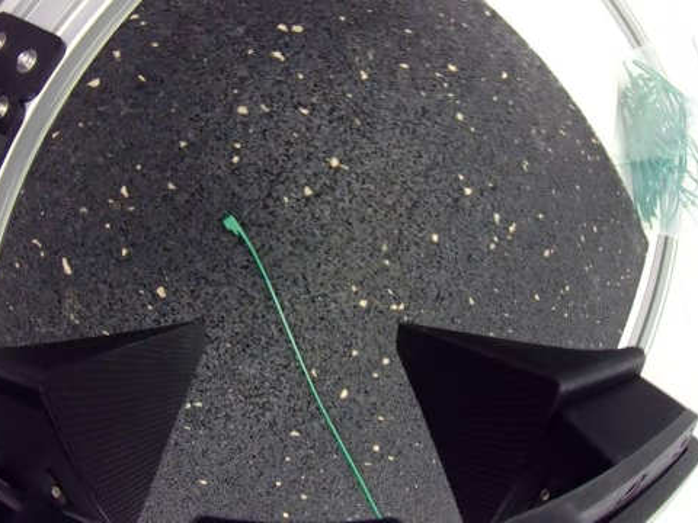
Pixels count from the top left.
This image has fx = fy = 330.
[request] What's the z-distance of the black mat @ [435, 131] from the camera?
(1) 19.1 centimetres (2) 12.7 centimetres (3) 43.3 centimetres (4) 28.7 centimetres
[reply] 1
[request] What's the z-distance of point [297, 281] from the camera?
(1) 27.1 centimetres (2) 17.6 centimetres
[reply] 2
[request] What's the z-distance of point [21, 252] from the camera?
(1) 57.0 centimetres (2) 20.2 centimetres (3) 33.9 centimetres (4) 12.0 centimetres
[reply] 4
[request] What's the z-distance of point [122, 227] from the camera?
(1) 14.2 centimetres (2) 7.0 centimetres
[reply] 1
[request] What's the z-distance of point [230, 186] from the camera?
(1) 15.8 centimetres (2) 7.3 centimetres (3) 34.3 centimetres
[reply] 1
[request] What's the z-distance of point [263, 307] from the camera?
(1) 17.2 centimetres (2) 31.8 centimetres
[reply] 1
